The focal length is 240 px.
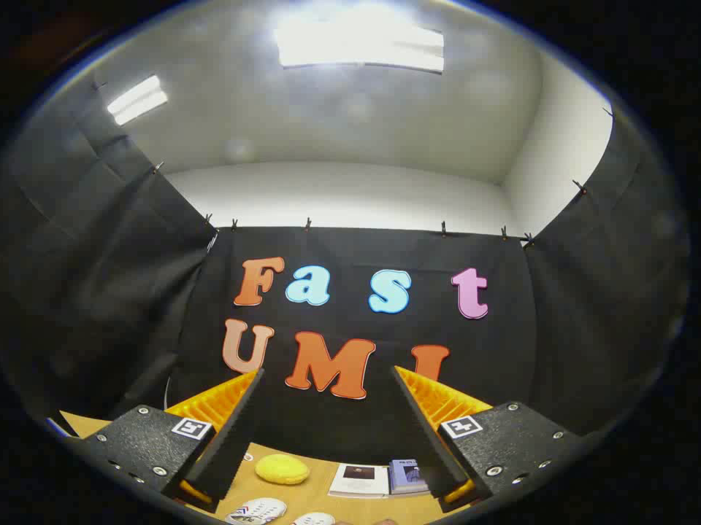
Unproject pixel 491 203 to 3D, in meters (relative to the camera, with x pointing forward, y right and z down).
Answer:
(2.242, 1.553, -0.749)

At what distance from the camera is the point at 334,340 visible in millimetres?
990

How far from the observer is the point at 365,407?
788 mm

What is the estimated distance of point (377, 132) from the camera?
7.205 feet

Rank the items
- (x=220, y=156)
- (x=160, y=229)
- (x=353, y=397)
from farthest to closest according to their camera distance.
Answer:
(x=220, y=156) > (x=160, y=229) > (x=353, y=397)

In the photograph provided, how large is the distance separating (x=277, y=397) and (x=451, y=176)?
2955 millimetres

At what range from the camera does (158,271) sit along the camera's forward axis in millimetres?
1008

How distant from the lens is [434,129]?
2.04 meters

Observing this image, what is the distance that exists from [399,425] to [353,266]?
2.909 feet

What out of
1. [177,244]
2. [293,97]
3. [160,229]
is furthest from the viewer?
[293,97]

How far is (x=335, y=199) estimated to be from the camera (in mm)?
2282

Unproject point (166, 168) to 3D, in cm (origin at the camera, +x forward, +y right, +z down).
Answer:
(261.7, -279.8, -173.5)

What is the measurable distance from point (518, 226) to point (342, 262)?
2.10 metres

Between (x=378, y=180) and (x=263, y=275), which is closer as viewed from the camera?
(x=263, y=275)

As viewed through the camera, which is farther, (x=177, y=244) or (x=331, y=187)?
(x=331, y=187)

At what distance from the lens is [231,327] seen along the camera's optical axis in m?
1.10

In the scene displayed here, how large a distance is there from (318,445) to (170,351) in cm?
96.6

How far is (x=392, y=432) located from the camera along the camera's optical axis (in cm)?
69.9

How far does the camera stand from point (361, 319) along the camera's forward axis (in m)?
1.03

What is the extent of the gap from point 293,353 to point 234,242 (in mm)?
1013

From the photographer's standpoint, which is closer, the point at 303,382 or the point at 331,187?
the point at 303,382

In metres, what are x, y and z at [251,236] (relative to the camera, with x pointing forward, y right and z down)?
(1.539, -0.675, -0.210)

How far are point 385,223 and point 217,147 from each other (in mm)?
2420
